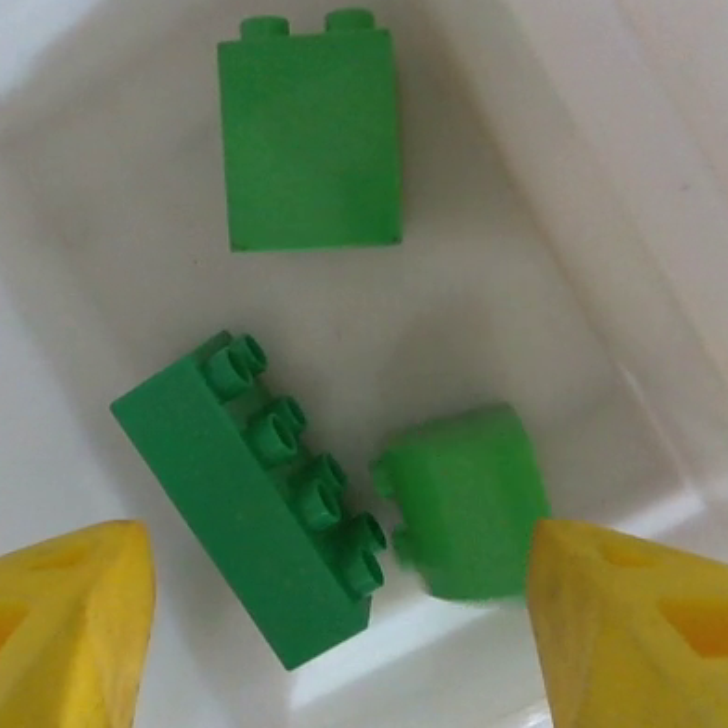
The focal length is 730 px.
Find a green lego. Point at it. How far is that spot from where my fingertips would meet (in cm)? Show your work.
Where the fingertips would meet: at (339, 560), depth ≈ 9.3 cm
Green lego: at (309, 101), depth ≈ 13.0 cm
Forward = object depth − fingertip depth = 13.0 − 9.3 = 3.7 cm
Right of the fingertips ≈ -0.5 cm
Down from the fingertips ≈ -6.8 cm
Distance = √(forward² + right² + down²) = √(3.7² + (-0.5)² + (-6.8)²) = 7.8 cm
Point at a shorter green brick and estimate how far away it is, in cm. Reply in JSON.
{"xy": [461, 476], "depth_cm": 13.8}
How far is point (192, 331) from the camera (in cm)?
17.1
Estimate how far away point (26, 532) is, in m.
0.114
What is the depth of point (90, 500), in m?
0.135
